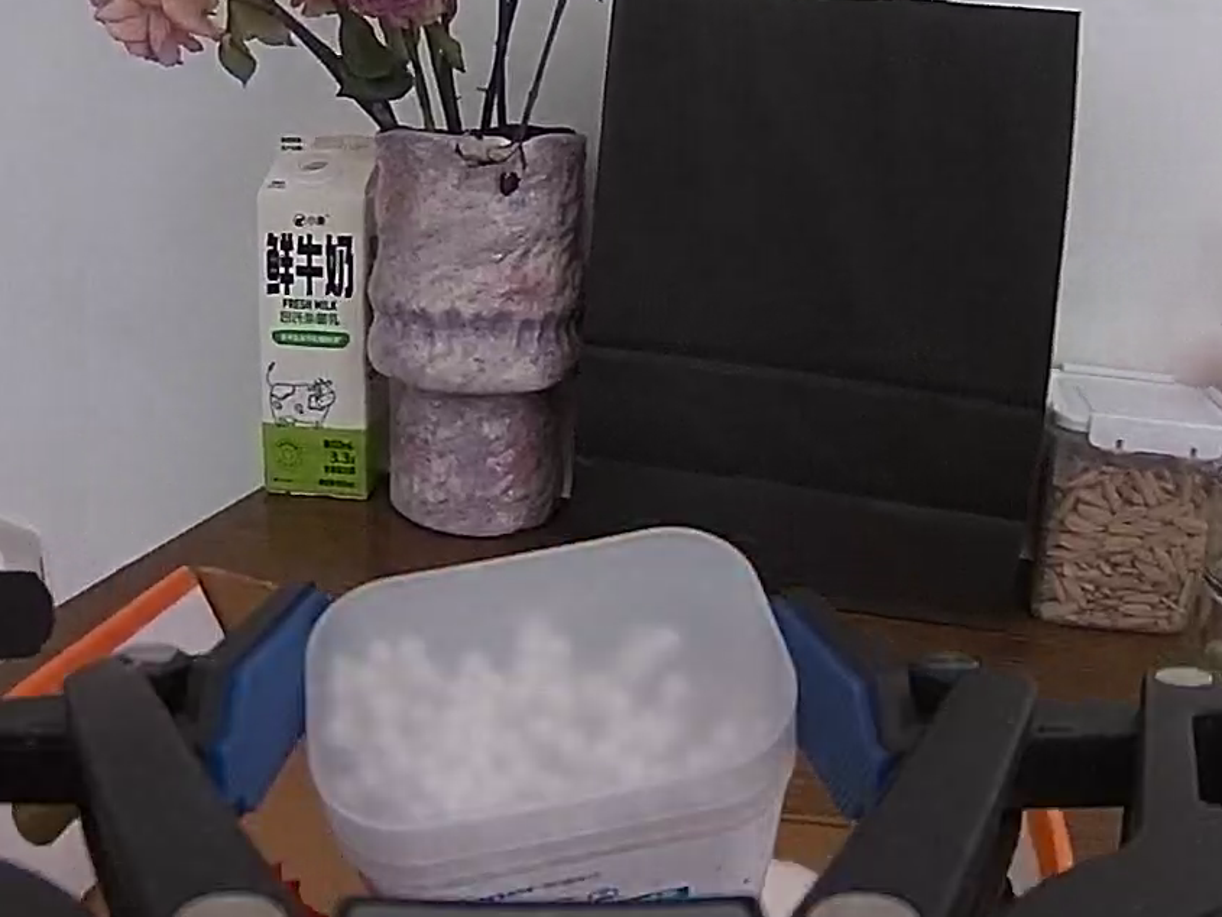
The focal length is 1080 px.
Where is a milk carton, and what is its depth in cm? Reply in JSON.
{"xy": [320, 446], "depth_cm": 69.8}
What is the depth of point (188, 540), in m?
0.63
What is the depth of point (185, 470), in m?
0.87
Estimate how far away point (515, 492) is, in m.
0.66
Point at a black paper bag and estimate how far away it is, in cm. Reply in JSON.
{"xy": [826, 243], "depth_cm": 54.9}
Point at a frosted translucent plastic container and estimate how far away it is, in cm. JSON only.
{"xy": [658, 622], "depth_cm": 12.2}
